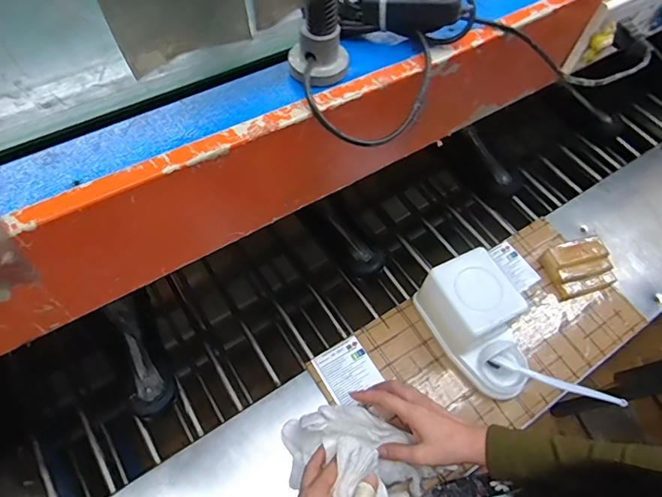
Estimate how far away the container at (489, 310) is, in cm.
62.4
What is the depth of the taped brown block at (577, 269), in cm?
73.8
